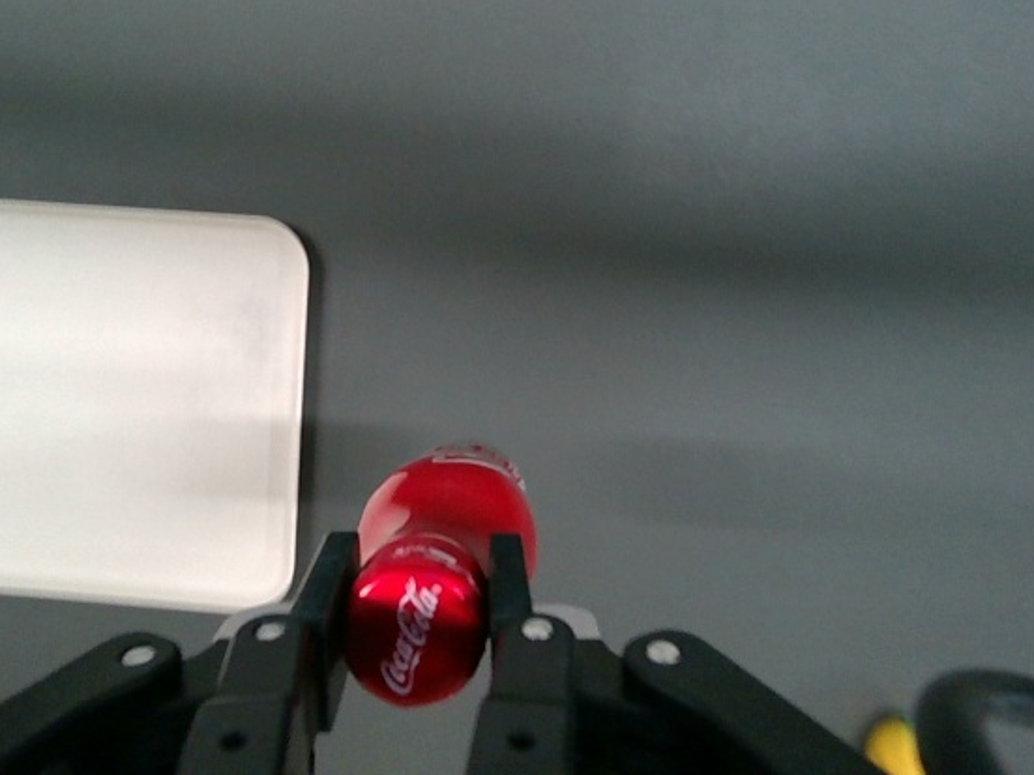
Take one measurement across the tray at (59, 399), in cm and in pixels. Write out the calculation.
Actual size ≈ 27.1 cm
Edges: (58, 597), (84, 206)
Size in the image = √((84 − 58)² + (597 − 206)²) = 392 px
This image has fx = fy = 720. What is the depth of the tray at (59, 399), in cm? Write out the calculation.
Depth = focal length × actual size / size in the image = 720 × 27.1 / 392 = 49.8 cm
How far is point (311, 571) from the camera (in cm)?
13.3
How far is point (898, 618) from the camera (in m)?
0.484
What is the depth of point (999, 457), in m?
0.475
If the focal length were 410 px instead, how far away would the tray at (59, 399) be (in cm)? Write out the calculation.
Depth = focal length × actual size / size in the image = 410 × 27.1 / 392 = 28.3 cm
